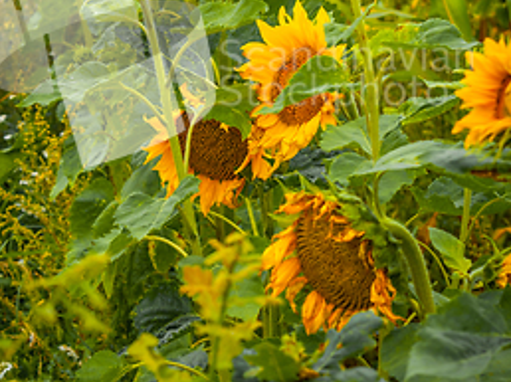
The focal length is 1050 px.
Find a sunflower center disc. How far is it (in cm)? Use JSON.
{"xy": [333, 264], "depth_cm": 111.2}
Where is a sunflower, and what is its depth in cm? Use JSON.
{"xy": [280, 74], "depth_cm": 119.4}
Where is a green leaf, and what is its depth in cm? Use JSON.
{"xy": [472, 353], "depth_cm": 92.5}
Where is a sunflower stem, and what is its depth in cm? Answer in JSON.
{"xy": [426, 309], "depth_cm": 105.8}
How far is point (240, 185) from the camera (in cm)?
132.0
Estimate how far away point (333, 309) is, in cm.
113.4
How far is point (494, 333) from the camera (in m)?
0.950
